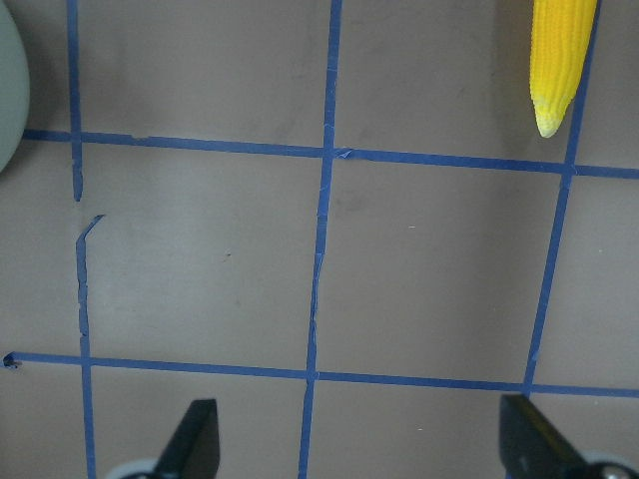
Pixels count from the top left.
Q: Along the hand's own axes, what displacement gets it to the corn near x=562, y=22, in m?
A: Right: 0.183 m, then up: 0.213 m, then forward: 0.243 m
